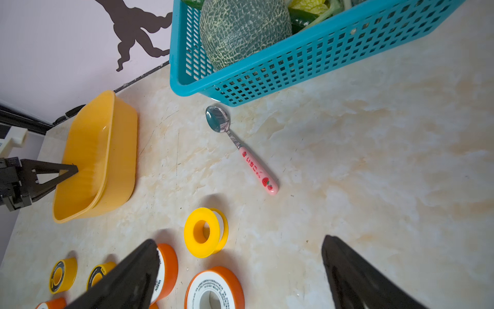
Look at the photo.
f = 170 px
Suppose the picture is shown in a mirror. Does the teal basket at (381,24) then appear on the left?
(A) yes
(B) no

(A)

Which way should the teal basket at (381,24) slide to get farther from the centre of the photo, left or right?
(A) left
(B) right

(B)

